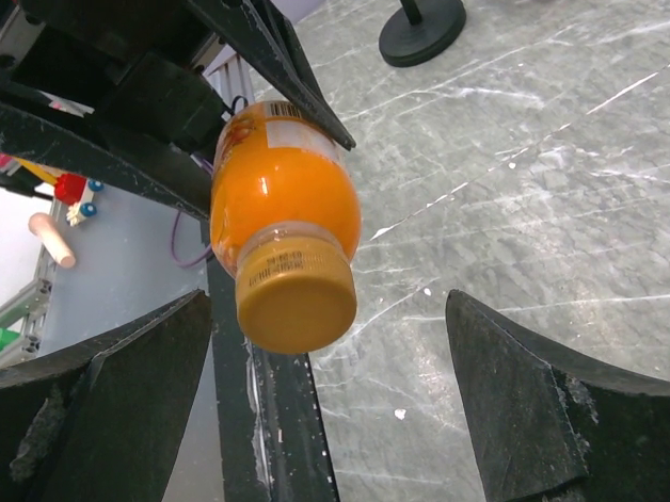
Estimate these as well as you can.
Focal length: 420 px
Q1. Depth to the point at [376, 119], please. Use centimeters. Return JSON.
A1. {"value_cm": 51.3}

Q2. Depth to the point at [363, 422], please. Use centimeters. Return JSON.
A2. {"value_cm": 35.5}

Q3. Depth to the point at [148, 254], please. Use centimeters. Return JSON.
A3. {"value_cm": 65.2}

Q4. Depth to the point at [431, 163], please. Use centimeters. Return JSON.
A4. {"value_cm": 43.8}

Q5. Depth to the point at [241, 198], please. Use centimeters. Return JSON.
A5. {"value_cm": 15.1}

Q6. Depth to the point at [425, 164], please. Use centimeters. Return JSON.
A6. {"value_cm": 44.2}

